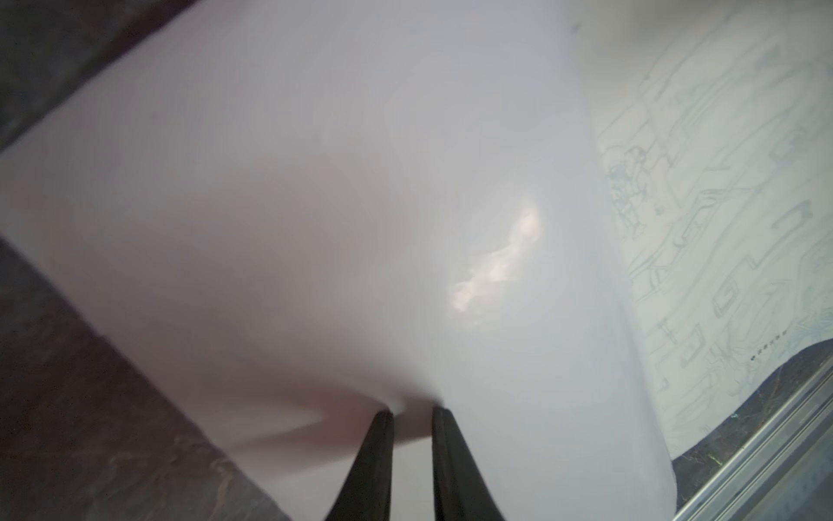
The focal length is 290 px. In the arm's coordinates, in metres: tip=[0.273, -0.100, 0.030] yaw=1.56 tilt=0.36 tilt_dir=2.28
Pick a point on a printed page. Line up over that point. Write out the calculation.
Printed page: pixel (710, 78)
Spot straight below the gripper: (405, 398)
Gap right in the picture ≈ 0.132 m
Gap up in the picture ≈ 0.109 m
Picture right, in the arm's axes = (cos(yaw), sin(yaw)) = (cos(1.56), sin(1.56)) = (0.011, 1.000)
Picture up, in the arm's axes = (-sin(yaw), cos(yaw)) = (-1.000, 0.011)
Move = gap right × picture right + gap up × picture up = 0.132 × (0.011, 1.000) + 0.109 × (-1.000, 0.011) = (-0.108, 0.133) m
Target = tip + move = (0.273, -0.100) + (-0.108, 0.133) = (0.165, 0.033) m
Length of the move = √((-0.108)² + 0.133²) = 0.171 m
Already lined up (within 0.02 m)? 0.171 ≥ 0.02, so no
